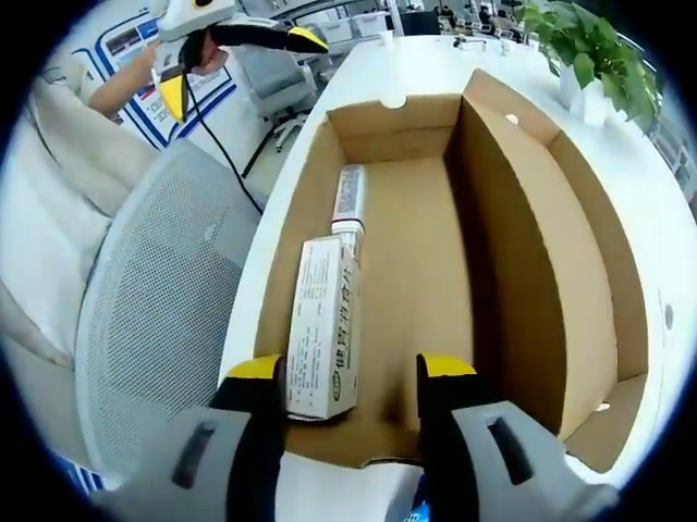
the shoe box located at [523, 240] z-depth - 11 centimetres
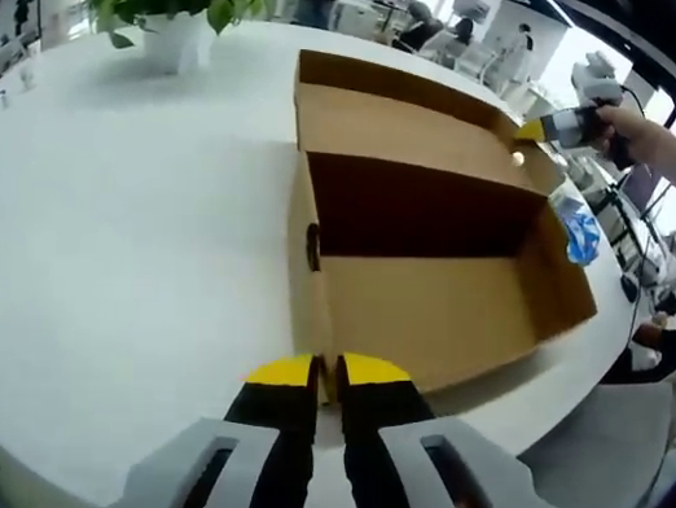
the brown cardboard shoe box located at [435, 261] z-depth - 25 centimetres
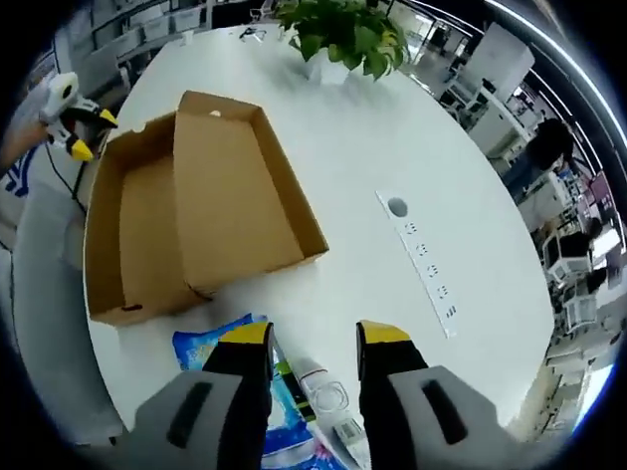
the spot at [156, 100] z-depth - 39 centimetres
